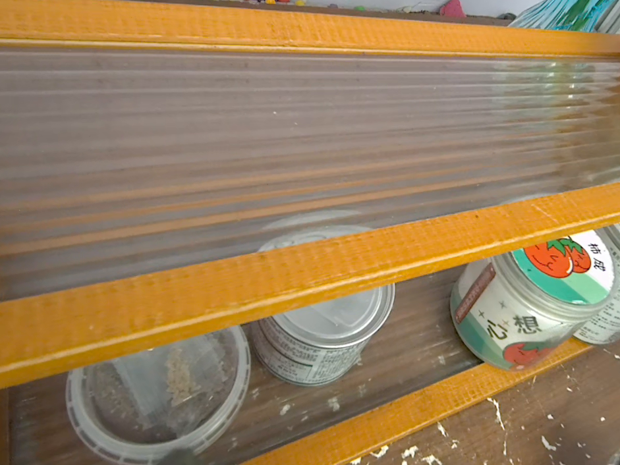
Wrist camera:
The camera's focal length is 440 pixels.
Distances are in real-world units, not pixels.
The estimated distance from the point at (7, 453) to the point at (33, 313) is 15.8 cm.
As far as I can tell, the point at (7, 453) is 25.5 cm from the camera.
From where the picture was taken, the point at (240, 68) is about 21.0 cm away.
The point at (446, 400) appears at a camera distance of 28.0 cm.
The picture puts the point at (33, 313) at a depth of 13.8 cm.
